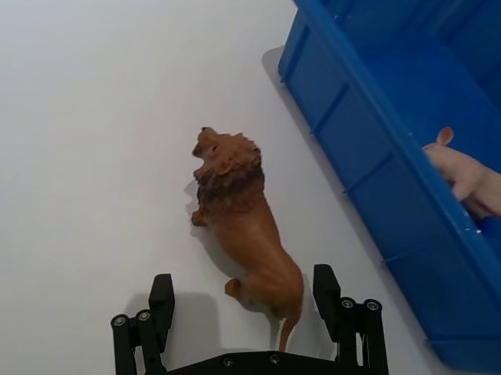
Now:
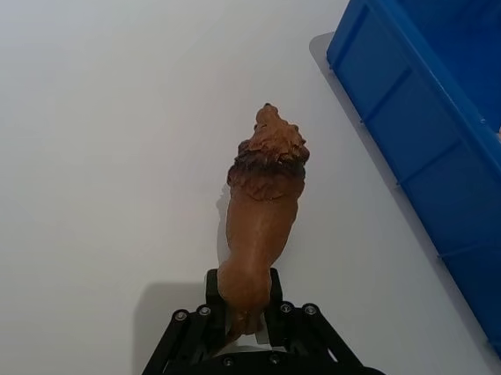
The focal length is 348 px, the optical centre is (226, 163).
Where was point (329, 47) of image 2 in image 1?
[280, 61]
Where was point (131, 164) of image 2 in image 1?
[82, 179]
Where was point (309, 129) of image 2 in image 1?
[264, 141]
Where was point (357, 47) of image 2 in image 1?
[304, 62]
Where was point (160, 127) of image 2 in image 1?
[112, 141]
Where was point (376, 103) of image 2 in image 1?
[322, 115]
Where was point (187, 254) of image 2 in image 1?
[138, 268]
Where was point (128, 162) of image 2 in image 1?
[78, 177]
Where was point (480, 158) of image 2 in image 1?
[408, 169]
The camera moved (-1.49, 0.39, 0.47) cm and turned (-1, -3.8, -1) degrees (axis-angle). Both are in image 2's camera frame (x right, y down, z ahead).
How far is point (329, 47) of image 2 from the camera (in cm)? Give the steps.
In image 1: (280, 61)
Lens distortion: small
Without the rotation = (280, 61) rotated by (1, 3.8, 1) degrees = (306, 54)
Disparity in x = 306 - 329 = -23 px
Pixels from centre = 306 - 226 = 80 px
Depth = (focal length * move right - pixels from centre * move ahead) / disparity = (348 * (-1.49) - 80 * 0.47) / (-23) = (-518.52 - 37.6) / (-23) = -556.12 / (-23) = 24.2 cm
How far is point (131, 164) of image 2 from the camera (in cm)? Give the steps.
In image 1: (82, 179)
Lens distortion: small
Without the rotation = (82, 179) rotated by (1, 3.8, 1) degrees = (108, 170)
Disparity in x = 108 - 131 = -23 px
Pixels from centre = 108 - 226 = -118 px
Depth = (focal length * move right - pixels from centre * move ahead) / disparity = (348 * (-1.49) - (-118) * 0.47) / (-23) = (-518.52 - (-55.46)) / (-23) = -463.06 / (-23) = 20.1 cm
